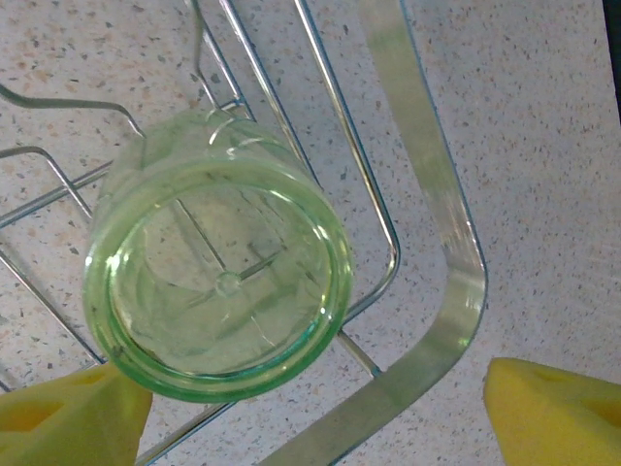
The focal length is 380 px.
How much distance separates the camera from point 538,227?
0.266m

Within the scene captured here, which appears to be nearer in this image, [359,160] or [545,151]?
[359,160]

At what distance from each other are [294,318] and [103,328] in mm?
38

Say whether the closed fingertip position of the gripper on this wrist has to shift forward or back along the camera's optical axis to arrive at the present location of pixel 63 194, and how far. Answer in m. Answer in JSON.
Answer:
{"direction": "forward", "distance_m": 0.061}

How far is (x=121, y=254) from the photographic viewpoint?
69 mm

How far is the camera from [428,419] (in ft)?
0.863

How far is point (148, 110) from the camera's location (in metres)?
0.160

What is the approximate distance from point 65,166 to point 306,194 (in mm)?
125

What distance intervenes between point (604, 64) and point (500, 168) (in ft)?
0.364

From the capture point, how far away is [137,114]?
158 mm

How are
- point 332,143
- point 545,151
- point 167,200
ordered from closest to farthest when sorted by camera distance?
1. point 167,200
2. point 332,143
3. point 545,151

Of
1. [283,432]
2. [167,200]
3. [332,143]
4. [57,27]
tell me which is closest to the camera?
[167,200]

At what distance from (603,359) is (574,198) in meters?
0.162

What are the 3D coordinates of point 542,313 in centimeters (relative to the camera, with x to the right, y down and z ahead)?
(17.7, 5.8, 28.8)

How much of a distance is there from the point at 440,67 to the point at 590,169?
155 mm

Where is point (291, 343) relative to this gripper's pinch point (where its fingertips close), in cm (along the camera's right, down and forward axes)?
(-0.6, -1.1, -0.8)

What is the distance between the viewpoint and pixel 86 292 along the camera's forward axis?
6.8 centimetres

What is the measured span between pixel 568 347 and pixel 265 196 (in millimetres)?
335

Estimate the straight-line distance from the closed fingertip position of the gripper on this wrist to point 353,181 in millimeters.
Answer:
130

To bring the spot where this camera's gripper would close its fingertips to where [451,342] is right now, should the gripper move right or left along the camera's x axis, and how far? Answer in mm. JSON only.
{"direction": "right", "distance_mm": 35}

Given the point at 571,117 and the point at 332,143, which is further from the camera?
the point at 571,117

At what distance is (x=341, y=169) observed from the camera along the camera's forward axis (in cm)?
19.9

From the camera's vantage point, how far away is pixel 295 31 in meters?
0.176

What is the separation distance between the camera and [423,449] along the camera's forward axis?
0.267 m

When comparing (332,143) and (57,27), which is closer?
(57,27)

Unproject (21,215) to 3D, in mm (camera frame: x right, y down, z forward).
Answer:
(-116, -9, 150)

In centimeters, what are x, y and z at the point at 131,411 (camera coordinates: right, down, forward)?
(-4.1, 3.9, 8.5)
